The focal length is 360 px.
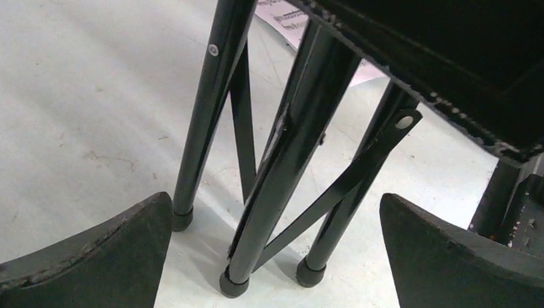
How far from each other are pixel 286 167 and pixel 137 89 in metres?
0.240

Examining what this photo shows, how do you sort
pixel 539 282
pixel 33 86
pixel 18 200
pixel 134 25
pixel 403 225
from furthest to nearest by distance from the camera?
pixel 134 25 → pixel 33 86 → pixel 18 200 → pixel 403 225 → pixel 539 282

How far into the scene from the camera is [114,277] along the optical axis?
0.098m

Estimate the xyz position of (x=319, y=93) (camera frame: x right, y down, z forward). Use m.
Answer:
(0.014, -0.018, 0.108)

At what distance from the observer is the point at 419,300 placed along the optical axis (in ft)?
0.356

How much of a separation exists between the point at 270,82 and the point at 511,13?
0.312 meters

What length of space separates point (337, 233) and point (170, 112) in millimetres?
191

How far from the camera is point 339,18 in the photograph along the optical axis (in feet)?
0.230

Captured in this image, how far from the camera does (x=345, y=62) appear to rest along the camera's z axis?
9.8 centimetres

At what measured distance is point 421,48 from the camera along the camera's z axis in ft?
0.223

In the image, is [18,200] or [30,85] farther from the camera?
[30,85]

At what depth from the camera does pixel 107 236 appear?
10.0cm

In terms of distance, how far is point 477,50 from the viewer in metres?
0.065

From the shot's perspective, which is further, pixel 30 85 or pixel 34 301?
pixel 30 85

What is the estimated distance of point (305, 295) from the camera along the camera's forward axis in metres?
0.247

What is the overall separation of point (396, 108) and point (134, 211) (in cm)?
9.7

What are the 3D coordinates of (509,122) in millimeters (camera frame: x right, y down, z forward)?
(44, -6, 65)

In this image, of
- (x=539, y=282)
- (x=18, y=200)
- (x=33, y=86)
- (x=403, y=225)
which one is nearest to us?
(x=539, y=282)

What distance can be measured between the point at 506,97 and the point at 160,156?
0.261 m

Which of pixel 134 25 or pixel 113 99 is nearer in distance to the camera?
pixel 113 99

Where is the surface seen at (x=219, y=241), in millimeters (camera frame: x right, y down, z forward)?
(-38, 63, 258)

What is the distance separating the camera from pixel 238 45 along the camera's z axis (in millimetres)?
156

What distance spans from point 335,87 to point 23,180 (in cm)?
25.1
